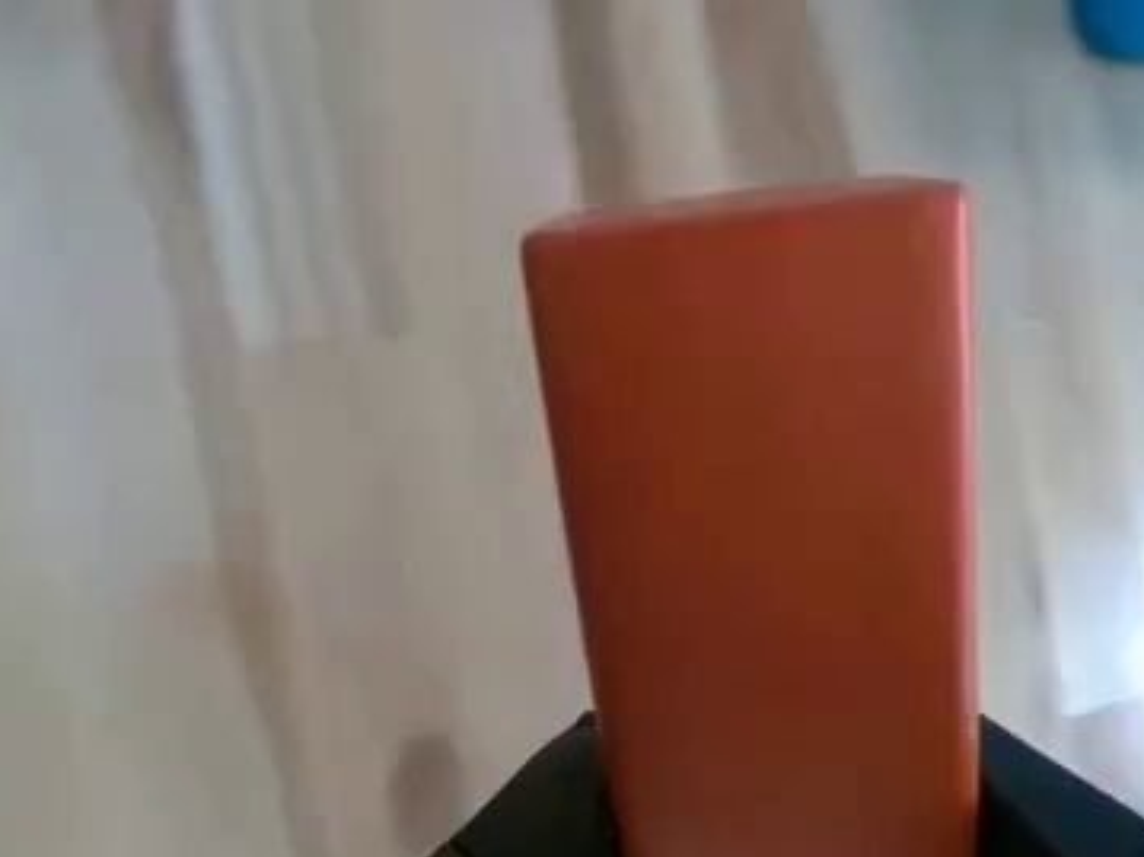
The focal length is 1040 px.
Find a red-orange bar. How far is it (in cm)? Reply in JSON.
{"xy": [750, 316], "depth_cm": 7.2}
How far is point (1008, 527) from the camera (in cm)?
31.4
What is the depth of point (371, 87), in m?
0.24
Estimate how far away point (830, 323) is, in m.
0.07
